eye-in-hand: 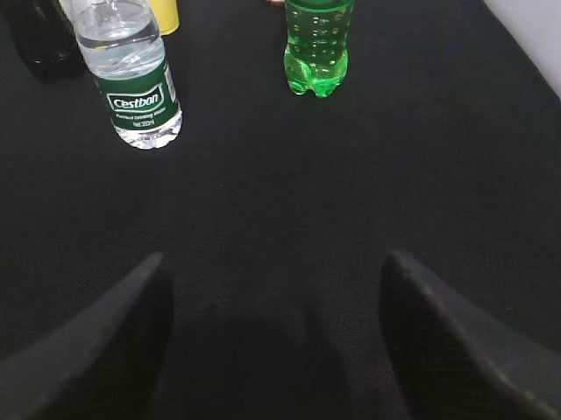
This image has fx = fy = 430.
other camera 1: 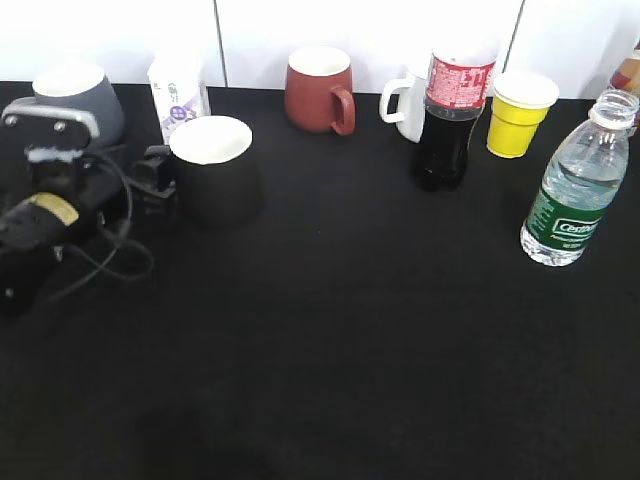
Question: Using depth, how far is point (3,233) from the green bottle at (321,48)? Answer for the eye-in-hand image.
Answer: About 279 mm.

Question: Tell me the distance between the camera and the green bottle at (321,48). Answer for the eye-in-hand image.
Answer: Close to 362 mm.

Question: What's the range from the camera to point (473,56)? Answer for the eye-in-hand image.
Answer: Looks like 429 mm.

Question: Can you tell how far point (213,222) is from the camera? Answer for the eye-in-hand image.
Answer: It's roughly 307 mm from the lens.

